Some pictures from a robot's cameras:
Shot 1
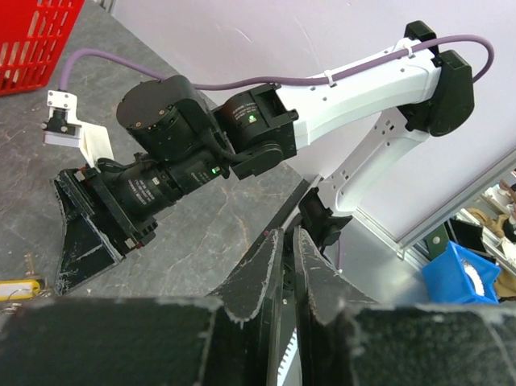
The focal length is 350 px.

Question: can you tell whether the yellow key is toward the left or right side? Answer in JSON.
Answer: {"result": "left"}

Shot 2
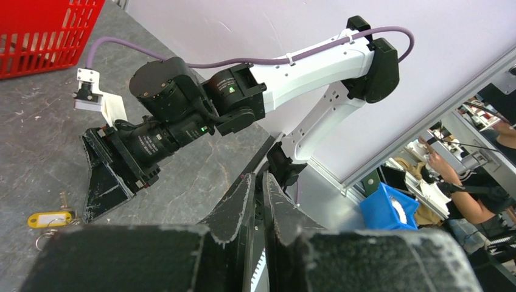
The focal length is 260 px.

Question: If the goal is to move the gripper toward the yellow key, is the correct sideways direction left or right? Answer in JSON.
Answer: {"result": "left"}

